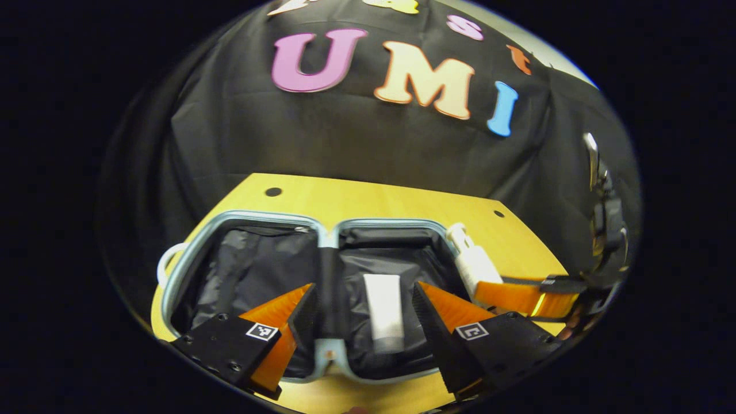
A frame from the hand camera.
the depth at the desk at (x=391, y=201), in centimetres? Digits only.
57.1
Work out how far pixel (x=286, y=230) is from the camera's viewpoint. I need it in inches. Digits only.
12.4
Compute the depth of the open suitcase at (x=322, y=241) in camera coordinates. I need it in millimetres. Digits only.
280
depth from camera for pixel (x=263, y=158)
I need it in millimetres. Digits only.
569
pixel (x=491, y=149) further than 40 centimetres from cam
yes
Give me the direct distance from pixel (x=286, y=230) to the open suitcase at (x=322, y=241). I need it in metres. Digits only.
0.087
